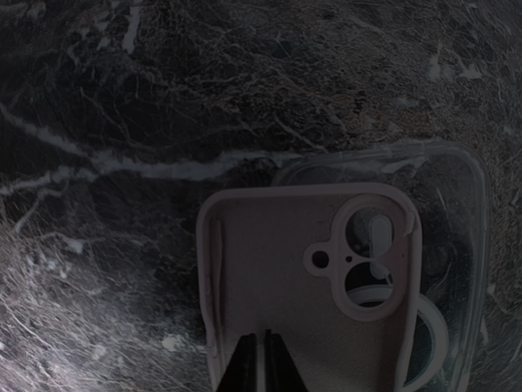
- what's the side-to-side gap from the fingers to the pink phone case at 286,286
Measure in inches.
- right 0.3 inches
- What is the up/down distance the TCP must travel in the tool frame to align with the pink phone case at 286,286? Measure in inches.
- up 0.9 inches
